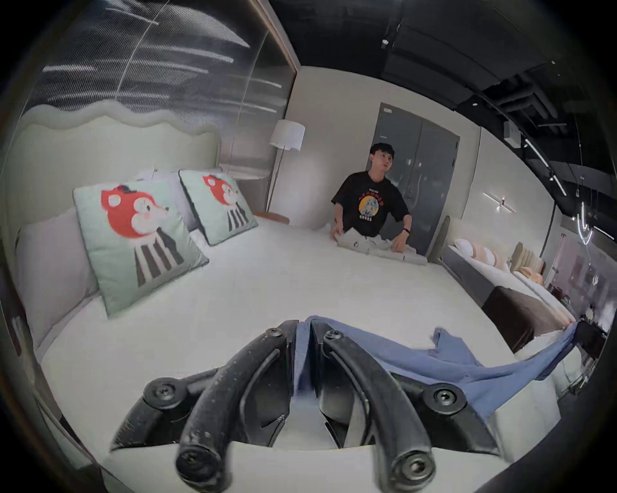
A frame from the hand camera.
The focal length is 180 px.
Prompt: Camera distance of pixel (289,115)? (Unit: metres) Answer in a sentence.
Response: Pixel (289,115) lies at roughly 2.341 metres from the camera.

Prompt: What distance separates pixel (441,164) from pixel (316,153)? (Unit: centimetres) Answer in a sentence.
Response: From pixel (441,164) to pixel (316,153) it is 201.9 centimetres.

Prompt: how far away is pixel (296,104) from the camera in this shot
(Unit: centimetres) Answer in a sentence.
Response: Pixel (296,104) lies at roughly 226.5 centimetres from the camera.

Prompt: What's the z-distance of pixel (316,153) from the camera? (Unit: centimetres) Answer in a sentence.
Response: Looking through the camera, pixel (316,153) is about 248.9 centimetres away.

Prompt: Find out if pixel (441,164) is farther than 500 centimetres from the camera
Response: no

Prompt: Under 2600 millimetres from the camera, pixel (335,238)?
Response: yes

